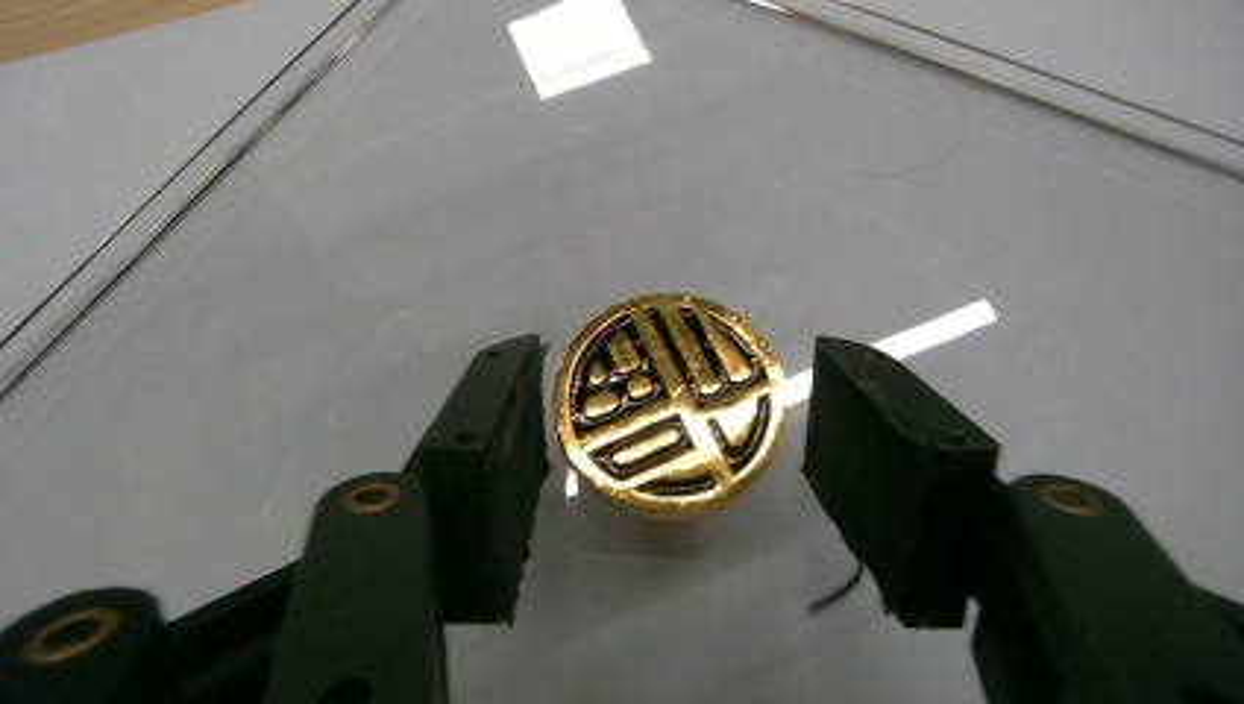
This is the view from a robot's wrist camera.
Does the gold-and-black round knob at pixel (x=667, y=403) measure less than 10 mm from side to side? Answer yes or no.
no
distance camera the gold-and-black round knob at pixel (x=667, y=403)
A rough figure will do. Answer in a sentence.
The distance from the camera to the gold-and-black round knob at pixel (x=667, y=403) is 9 cm.
